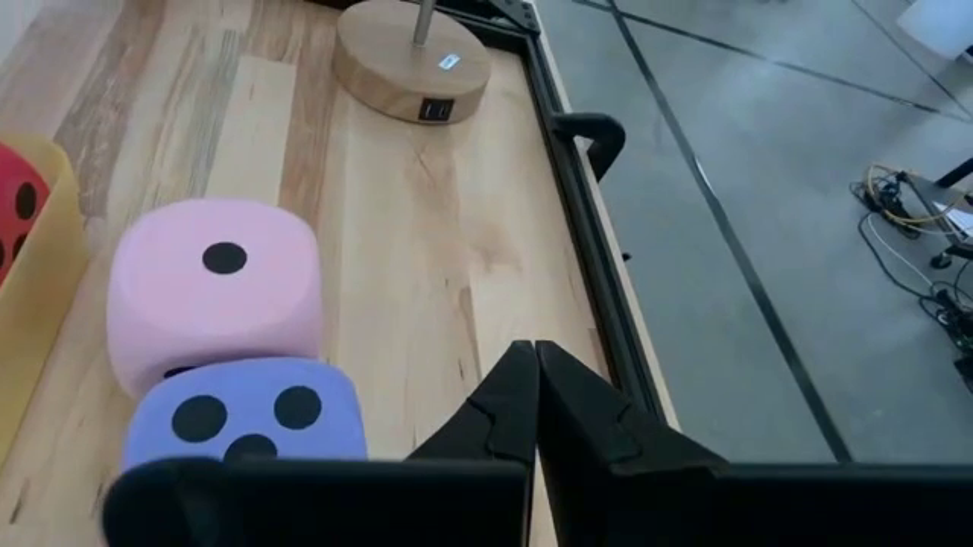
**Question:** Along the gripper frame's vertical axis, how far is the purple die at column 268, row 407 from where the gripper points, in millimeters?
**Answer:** 55 down

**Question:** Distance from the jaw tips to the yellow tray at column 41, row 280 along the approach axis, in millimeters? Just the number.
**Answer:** 103

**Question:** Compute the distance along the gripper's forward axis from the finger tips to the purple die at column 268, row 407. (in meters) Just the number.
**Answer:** 0.057

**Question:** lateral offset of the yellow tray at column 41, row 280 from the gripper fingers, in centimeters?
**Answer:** 20.5 to the left

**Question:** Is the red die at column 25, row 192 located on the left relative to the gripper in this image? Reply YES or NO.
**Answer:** YES

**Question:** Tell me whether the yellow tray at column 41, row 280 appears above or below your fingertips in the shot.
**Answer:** above

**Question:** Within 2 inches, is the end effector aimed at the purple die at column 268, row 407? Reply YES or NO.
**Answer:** NO

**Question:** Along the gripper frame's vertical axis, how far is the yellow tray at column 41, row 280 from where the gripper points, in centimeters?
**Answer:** 2.2 down

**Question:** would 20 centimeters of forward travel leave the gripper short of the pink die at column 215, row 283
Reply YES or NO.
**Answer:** NO

